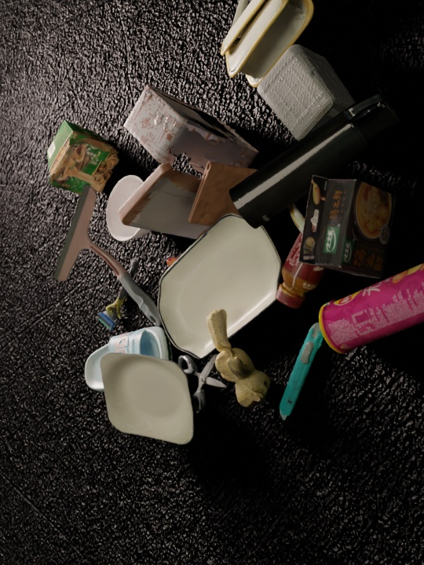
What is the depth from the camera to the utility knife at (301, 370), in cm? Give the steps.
Edge pixels: (320, 325), (280, 416)
Actual size across the view: about 14.1 cm
Apparent size = sqrt((320 - 280)^2 + (416 - 325)^2) = 99 px
Focal length: about 720 px
Distance from the camera = focal length * actual size / apparent size = 720 * 14.1 / 99 = 102.5 cm
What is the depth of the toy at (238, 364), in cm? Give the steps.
Edge pixels: (208, 317), (262, 400)
Actual size across the view: about 14.9 cm
Apparent size = sqrt((262 - 208)^2 + (400 - 317)^2) = 99 px
Distance from the camera = focal length * actual size / apparent size = 720 * 14.9 / 99 = 108.4 cm
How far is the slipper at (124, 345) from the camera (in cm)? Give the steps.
Edge pixels: (84, 375), (165, 336)
Actual size across the view: about 16.0 cm
Apparent size = sqrt((165 - 84)^2 + (375 - 336)^2) = 90 px
Distance from the camera = focal length * actual size / apparent size = 720 * 16.0 / 90 = 128.0 cm
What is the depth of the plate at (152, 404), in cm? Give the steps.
Edge pixels: (104, 399), (191, 399)
Actual size across the view: about 14.3 cm
Apparent size = 191 - 104 = 87 px
Distance from the camera = focal length * actual size / apparent size = 720 * 14.3 / 87 = 118.3 cm
